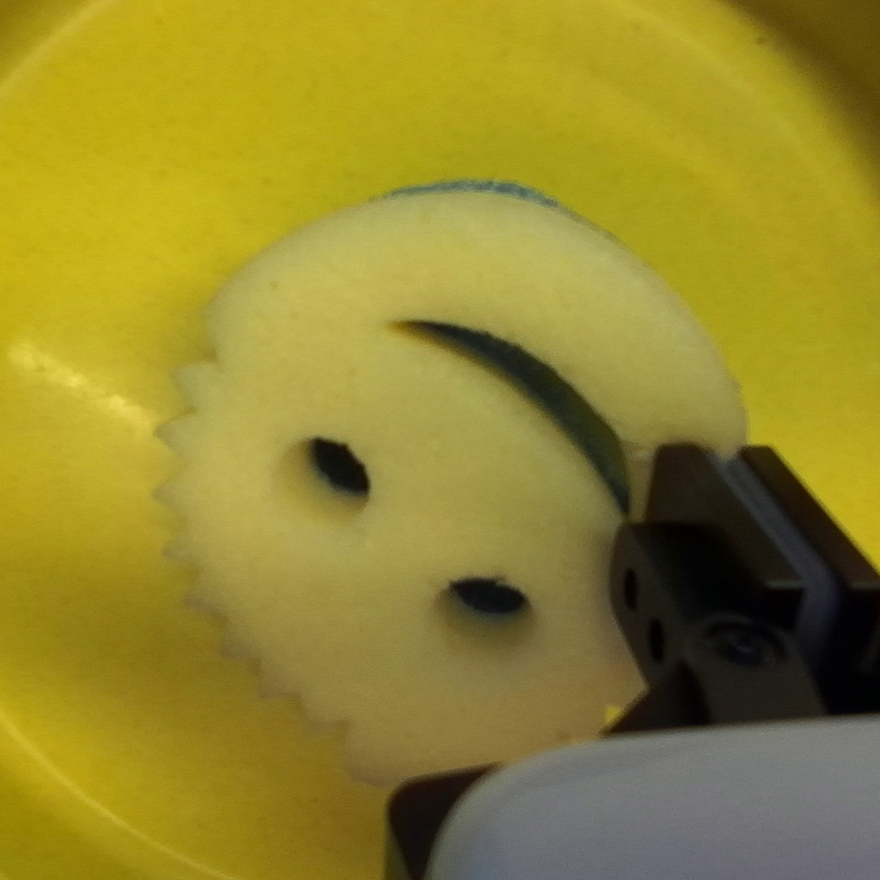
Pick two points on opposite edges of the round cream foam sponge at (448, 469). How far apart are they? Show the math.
True size ≈ 9.9 cm
Edges: (259, 669), (644, 264)
Size in the image = √((644 − 259)² + (669 − 264)²) = 559 px
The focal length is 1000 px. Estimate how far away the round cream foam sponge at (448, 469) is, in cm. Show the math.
Depth = focal length × true size ÷ size in the image = 1000 × 9.9 ÷ 559 = 17.7 cm
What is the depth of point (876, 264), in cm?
19.1
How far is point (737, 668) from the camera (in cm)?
10.8
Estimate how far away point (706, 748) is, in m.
0.08
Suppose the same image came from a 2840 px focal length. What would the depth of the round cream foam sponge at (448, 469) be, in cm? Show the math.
Depth = focal length × true size ÷ size in the image = 2840 × 9.9 ÷ 559 = 50.3 cm
